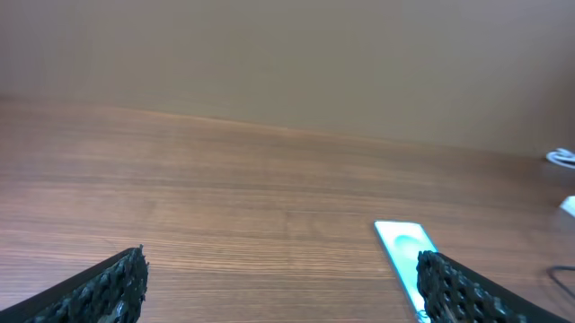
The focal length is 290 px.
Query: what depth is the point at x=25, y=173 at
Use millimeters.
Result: 366 millimeters
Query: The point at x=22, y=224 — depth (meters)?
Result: 0.298 meters
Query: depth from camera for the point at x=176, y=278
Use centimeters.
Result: 27.6 centimeters
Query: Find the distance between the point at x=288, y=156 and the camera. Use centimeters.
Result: 52.6 centimeters
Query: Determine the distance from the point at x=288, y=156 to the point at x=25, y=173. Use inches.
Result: 14.7 inches
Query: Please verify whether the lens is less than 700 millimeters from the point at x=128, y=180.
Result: yep
